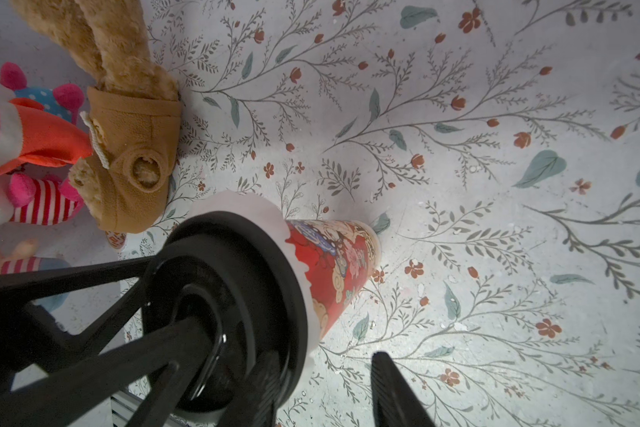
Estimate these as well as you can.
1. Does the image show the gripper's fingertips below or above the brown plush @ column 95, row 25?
below
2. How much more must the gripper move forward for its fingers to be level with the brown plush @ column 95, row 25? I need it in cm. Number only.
27.9
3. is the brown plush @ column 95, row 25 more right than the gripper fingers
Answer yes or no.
no
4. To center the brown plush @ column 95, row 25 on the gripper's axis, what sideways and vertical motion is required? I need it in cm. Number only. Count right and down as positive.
[-25.6, -14.2]
